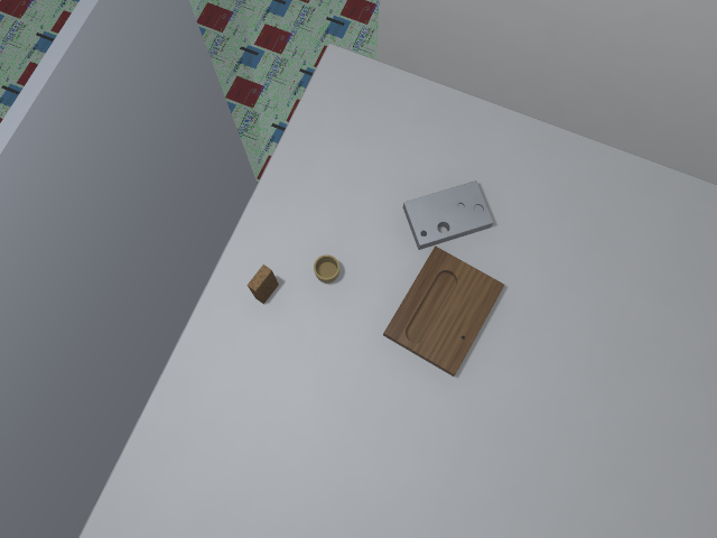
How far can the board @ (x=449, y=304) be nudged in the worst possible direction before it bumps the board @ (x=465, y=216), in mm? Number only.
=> 5
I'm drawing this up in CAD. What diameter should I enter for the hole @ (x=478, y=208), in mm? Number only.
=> 13
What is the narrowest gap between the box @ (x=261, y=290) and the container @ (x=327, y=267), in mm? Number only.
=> 46
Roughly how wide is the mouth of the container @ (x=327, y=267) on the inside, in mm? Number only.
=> 26
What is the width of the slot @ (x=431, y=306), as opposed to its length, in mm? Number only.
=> 26
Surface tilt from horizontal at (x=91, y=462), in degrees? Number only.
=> 90
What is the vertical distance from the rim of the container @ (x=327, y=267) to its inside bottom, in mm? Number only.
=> 20
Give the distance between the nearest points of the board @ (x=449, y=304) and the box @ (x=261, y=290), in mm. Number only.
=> 141
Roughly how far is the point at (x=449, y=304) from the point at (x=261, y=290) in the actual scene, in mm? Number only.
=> 221
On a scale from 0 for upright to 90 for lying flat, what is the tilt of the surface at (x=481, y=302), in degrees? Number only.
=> 90
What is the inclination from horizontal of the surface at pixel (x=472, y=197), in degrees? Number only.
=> 1
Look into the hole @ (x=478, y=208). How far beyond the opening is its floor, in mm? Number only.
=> 4
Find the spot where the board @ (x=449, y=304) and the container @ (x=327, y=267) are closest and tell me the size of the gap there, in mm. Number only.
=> 82
